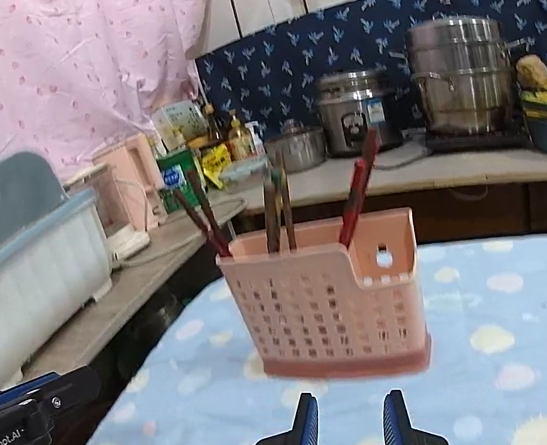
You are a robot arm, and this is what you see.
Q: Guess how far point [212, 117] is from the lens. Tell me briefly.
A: Close to 139 cm.
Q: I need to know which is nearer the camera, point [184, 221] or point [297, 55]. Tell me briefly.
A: Point [184, 221] is nearer.
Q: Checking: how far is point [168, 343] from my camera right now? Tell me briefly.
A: 55 cm.
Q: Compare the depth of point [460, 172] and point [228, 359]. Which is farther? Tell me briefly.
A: Probably point [460, 172].
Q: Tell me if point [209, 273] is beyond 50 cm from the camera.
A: Yes.
